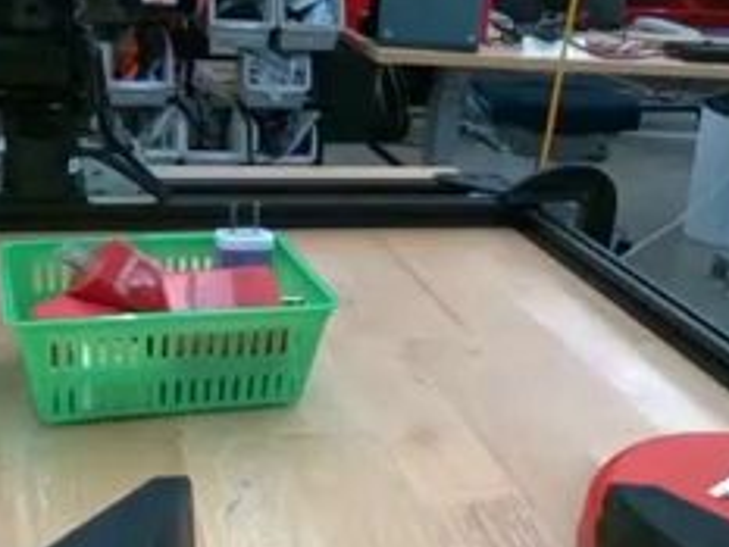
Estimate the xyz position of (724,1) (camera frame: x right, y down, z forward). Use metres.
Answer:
(1.625, -1.230, 4.813)

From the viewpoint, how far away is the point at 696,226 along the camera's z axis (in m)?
3.706

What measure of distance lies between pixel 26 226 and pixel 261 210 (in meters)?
0.170

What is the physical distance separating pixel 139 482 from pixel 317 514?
0.077 meters

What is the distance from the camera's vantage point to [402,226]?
79.2cm

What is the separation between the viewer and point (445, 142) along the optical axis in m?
2.693

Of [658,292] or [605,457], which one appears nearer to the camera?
[605,457]

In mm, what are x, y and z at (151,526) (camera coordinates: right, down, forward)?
(-19, 23, 87)

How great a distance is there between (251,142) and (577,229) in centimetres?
169.0

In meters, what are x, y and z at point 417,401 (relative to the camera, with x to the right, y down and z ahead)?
(0.026, 0.065, 0.512)

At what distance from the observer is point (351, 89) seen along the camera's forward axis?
12.086 ft

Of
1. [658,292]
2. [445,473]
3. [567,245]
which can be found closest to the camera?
[445,473]

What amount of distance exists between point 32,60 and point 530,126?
2.431 m

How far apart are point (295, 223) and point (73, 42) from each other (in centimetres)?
20.8

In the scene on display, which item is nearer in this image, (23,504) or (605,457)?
(23,504)

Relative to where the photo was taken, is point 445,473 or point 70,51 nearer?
point 445,473

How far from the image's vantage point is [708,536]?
88 mm

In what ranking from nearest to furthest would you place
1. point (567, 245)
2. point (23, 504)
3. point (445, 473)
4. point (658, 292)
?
point (23, 504) → point (445, 473) → point (658, 292) → point (567, 245)

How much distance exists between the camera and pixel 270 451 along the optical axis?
17.84 inches

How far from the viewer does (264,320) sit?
0.462 meters

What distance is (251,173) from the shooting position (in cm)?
85.5

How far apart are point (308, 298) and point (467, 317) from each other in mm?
158

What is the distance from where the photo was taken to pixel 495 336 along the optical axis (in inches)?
23.83
